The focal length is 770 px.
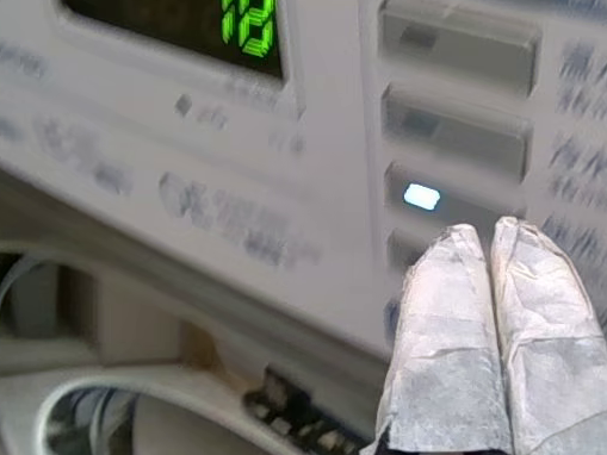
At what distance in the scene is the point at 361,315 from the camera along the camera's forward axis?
0.177 metres

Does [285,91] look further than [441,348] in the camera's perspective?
Yes

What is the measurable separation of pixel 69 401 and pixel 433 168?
0.339m

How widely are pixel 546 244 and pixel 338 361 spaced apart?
86 mm

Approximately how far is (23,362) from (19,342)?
0.014 metres

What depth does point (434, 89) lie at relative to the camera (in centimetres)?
13.2

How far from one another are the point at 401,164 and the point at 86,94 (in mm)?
96

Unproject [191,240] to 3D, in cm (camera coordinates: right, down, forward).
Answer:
(-2.8, 0.3, 20.8)

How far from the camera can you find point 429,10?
125 mm

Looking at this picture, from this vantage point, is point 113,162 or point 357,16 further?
point 113,162

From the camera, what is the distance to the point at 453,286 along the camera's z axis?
108 millimetres

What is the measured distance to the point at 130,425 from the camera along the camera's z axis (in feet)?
1.640

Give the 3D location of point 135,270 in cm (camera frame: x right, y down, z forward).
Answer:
(-4.9, 1.3, 24.4)

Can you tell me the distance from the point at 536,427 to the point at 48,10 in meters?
0.161

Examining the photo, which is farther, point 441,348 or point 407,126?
point 407,126

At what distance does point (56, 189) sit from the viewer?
248 mm

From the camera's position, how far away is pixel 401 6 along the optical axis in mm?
128

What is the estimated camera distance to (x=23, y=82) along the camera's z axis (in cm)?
22.5

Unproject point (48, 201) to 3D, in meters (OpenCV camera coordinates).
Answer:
(-0.078, -0.008, 0.258)

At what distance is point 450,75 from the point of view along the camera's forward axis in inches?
5.04

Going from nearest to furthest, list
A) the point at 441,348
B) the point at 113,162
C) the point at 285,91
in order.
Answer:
the point at 441,348 < the point at 285,91 < the point at 113,162

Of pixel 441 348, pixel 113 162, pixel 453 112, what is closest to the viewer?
pixel 441 348
